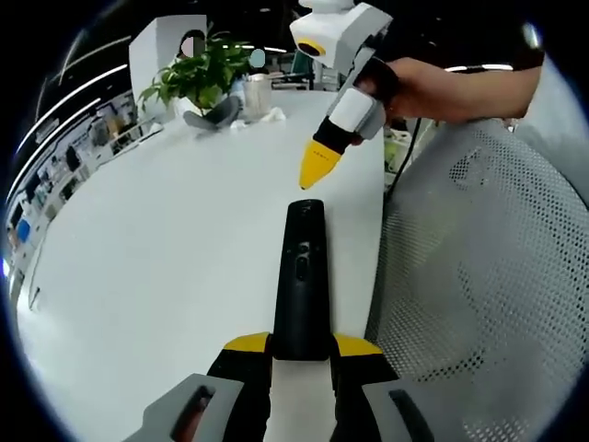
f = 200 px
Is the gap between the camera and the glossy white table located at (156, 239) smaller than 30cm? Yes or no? Yes.
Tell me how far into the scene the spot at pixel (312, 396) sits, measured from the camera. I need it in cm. 9.4cm.
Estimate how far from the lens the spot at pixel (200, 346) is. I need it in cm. 11.4cm.
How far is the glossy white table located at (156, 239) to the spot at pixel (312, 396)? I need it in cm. 22.4cm.
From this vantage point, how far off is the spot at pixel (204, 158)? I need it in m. 0.319m.
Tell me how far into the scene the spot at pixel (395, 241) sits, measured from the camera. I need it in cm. 18.7cm.
